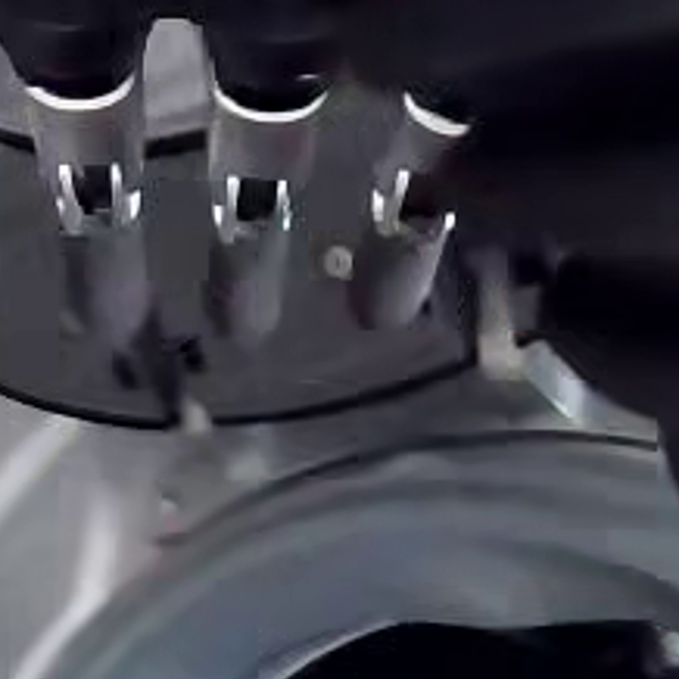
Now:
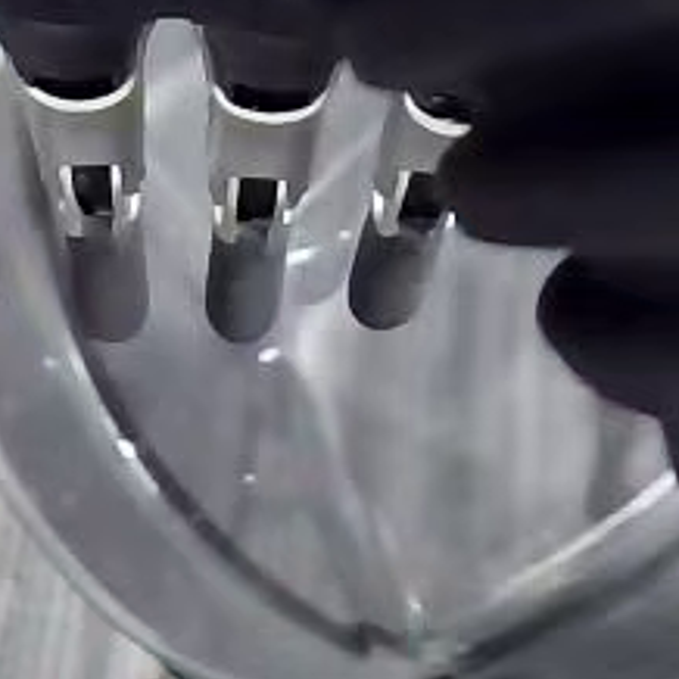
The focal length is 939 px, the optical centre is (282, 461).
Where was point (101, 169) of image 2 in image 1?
on the gripper
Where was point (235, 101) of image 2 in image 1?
on the gripper
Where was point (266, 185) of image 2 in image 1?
on the gripper
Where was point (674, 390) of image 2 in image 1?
on the gripper
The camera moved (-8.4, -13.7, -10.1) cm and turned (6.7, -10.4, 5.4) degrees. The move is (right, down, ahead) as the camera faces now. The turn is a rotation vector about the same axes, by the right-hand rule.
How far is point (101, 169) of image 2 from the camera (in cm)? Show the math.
In image 1: it moves with the camera, so can't triangulate
Depth by eye ≈ 14.8 cm
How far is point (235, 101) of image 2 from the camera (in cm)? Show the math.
In image 1: it moves with the camera, so can't triangulate
Depth by eye ≈ 13.5 cm
